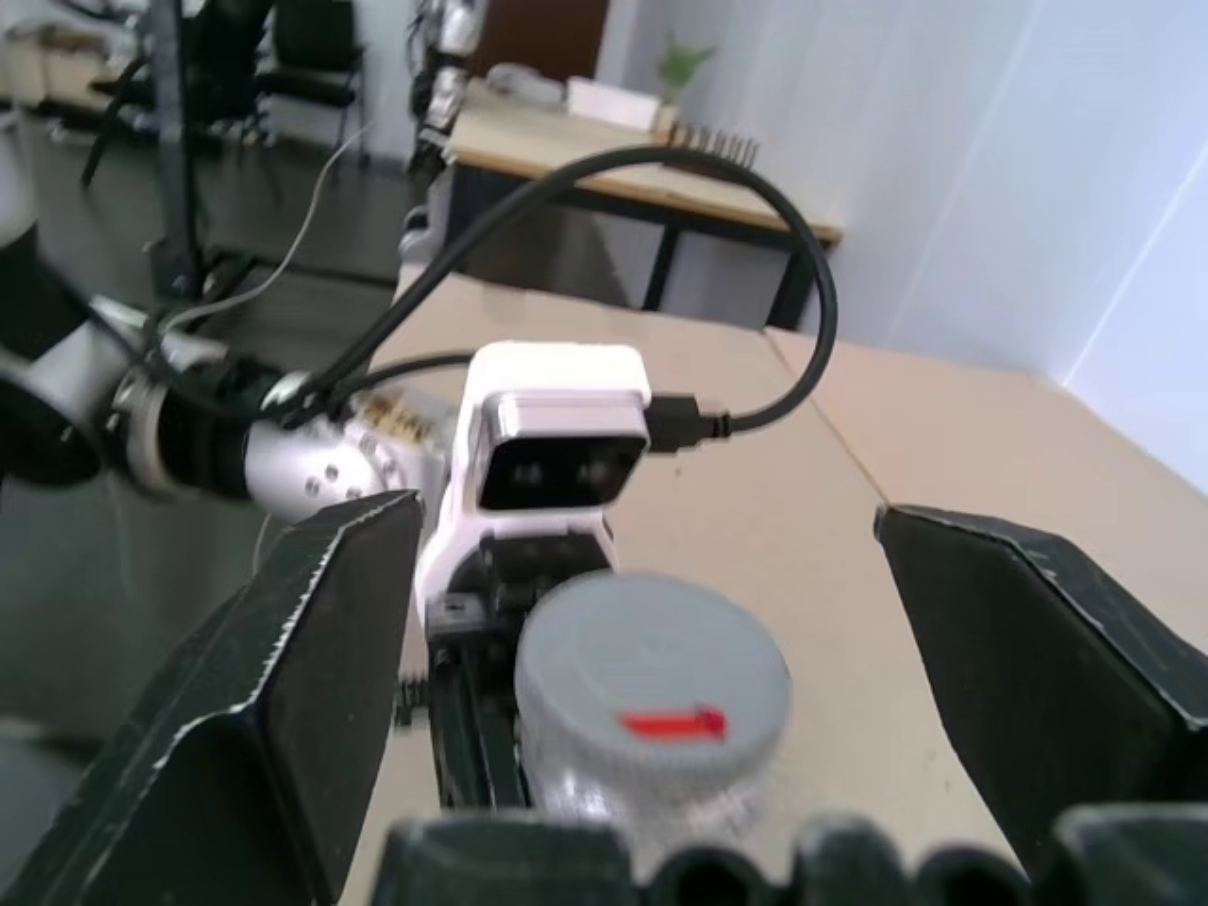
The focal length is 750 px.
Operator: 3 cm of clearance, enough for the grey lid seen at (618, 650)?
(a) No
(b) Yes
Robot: a
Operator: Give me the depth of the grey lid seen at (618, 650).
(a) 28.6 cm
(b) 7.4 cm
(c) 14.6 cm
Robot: c
